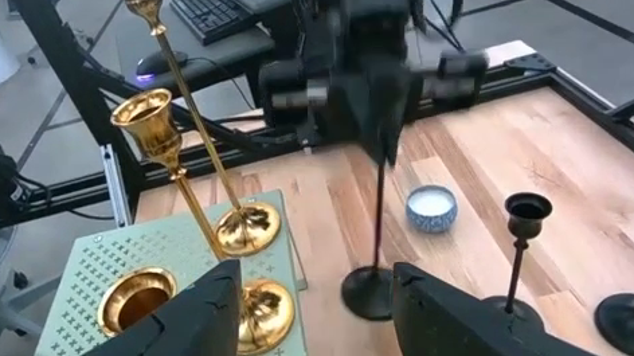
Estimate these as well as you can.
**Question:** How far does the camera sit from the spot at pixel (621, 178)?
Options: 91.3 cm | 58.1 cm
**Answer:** 58.1 cm

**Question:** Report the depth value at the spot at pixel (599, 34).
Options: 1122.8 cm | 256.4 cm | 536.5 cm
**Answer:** 256.4 cm

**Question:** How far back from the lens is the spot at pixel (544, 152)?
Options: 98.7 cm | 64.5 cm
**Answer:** 64.5 cm

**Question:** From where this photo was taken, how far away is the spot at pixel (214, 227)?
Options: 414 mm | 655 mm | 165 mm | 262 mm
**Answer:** 414 mm

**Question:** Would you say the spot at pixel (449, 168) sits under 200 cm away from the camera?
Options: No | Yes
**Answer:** Yes

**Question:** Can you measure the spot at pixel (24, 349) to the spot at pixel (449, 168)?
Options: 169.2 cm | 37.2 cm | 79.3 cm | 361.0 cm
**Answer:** 169.2 cm

